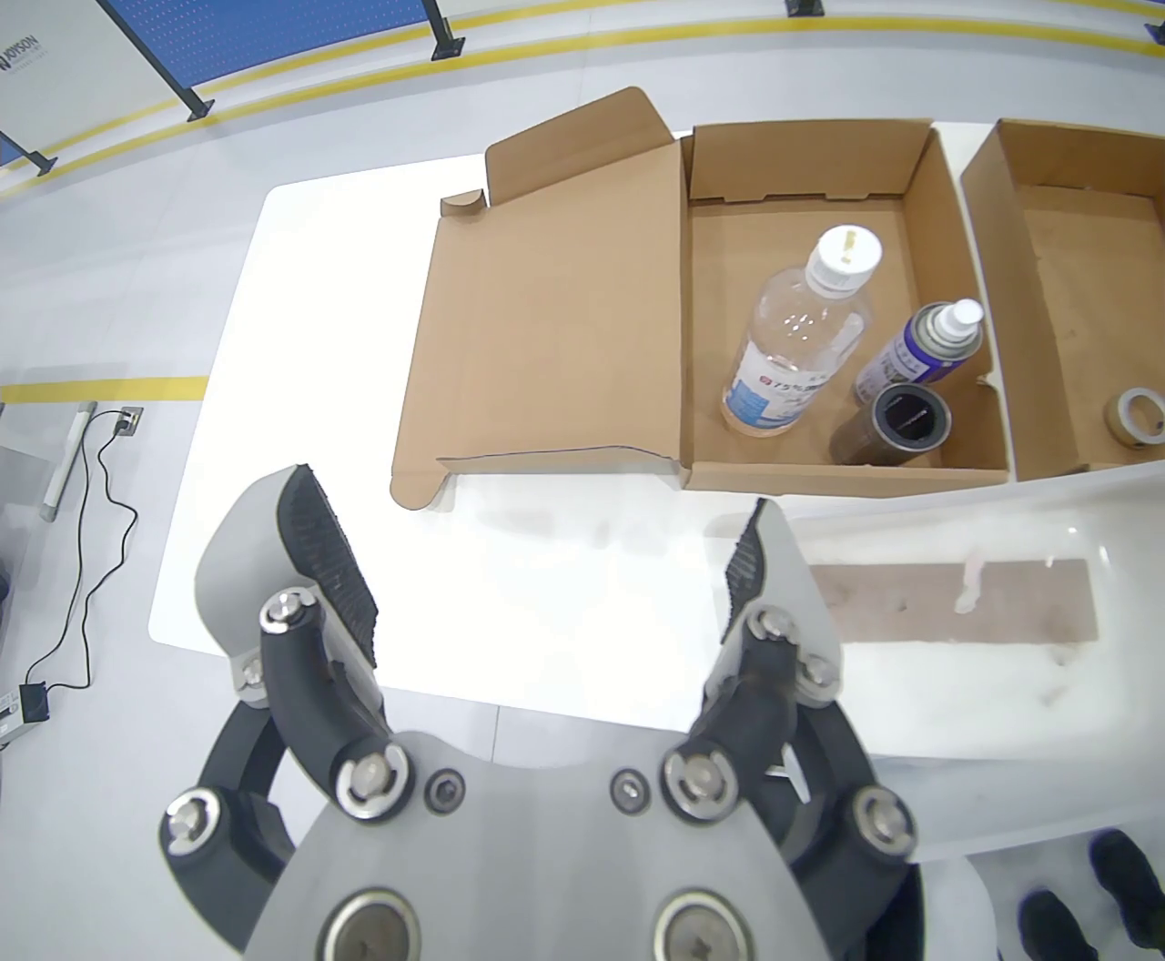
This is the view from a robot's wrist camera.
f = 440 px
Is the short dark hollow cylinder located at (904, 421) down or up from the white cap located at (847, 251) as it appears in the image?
down

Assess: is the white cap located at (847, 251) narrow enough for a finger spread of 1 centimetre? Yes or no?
no

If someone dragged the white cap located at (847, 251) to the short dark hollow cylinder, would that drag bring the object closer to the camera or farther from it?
farther

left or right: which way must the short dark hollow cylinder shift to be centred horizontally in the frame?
left

